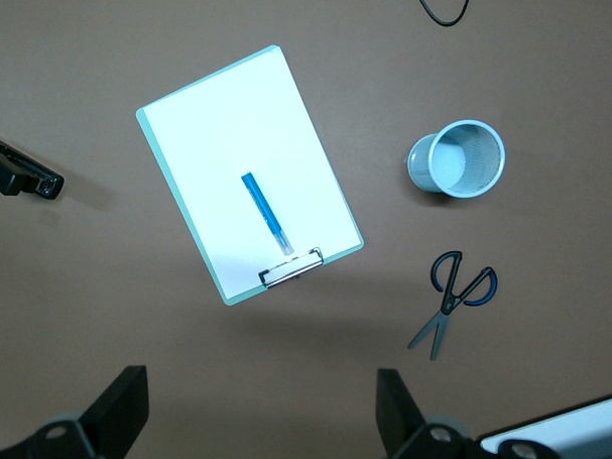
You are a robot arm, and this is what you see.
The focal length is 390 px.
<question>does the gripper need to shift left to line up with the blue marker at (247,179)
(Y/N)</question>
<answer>Y.</answer>
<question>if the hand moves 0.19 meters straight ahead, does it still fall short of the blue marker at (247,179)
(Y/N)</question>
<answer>Y.</answer>
